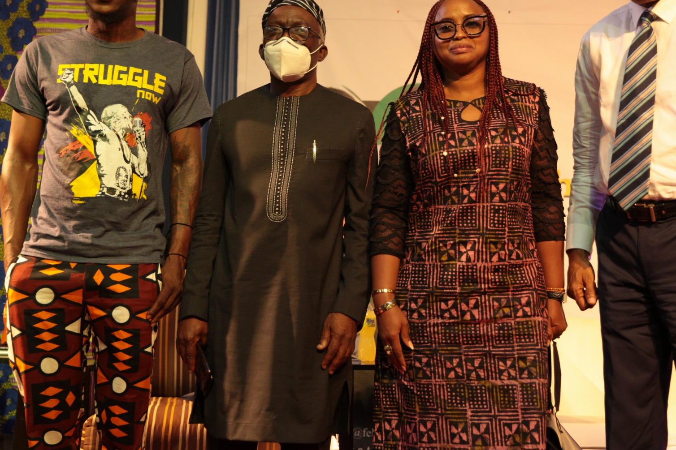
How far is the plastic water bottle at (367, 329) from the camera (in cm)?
324.0
